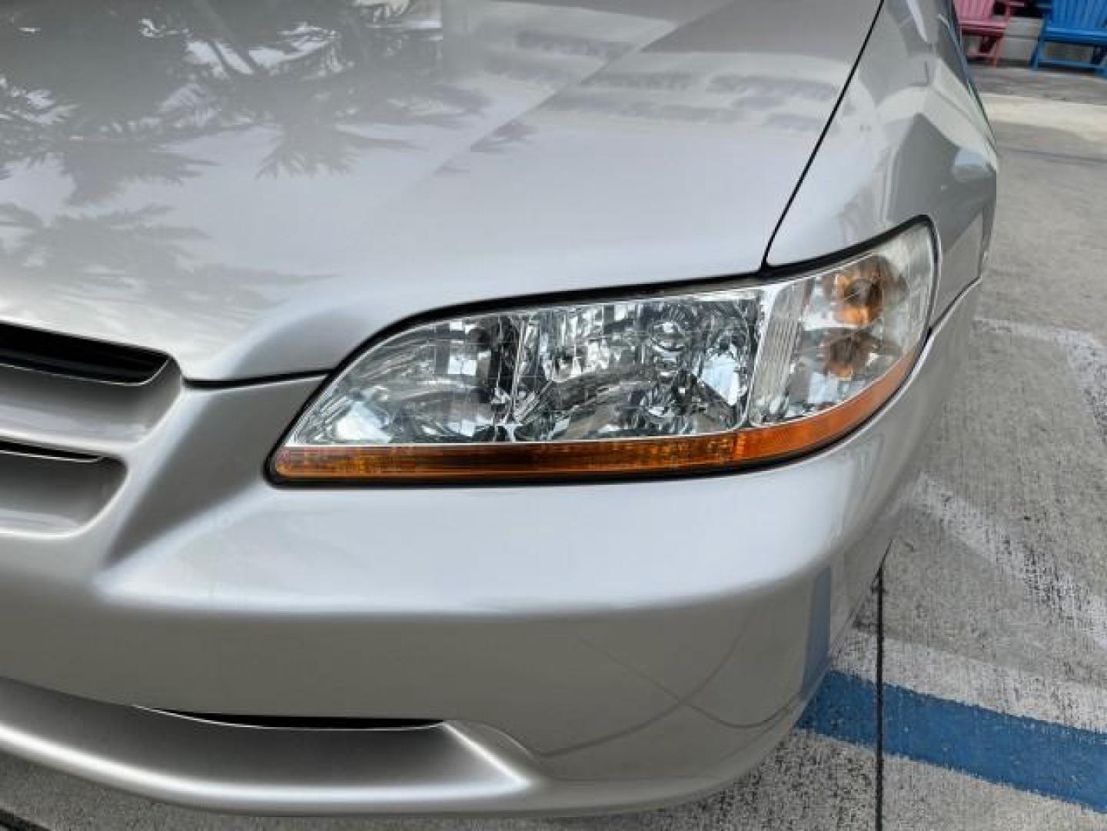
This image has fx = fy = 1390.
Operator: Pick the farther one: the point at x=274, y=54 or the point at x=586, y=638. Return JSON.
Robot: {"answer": "point at x=274, y=54"}
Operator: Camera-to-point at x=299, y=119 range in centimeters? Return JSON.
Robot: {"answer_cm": 117.0}
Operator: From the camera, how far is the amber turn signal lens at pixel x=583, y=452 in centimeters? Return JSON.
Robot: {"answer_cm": 104.4}
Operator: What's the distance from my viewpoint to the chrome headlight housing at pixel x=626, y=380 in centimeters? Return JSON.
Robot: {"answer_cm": 106.2}
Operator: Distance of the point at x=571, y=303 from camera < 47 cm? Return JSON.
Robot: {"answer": false}
